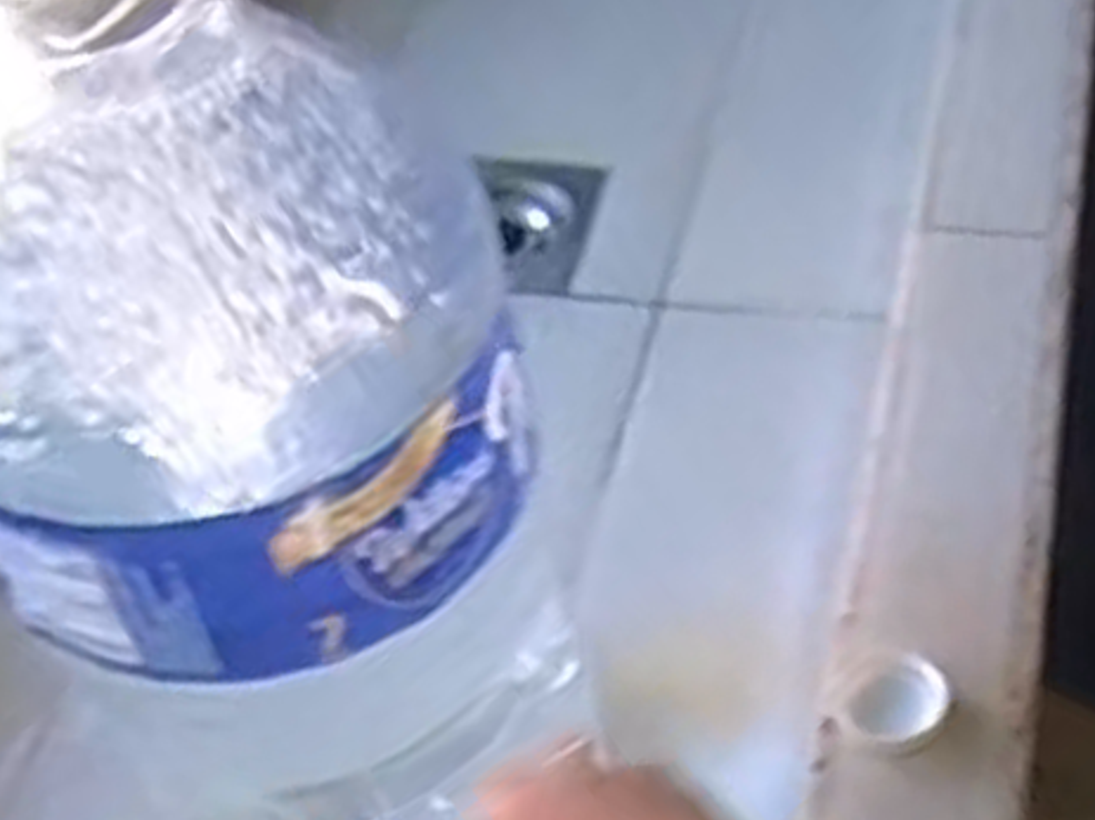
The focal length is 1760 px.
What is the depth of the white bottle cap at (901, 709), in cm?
65.9
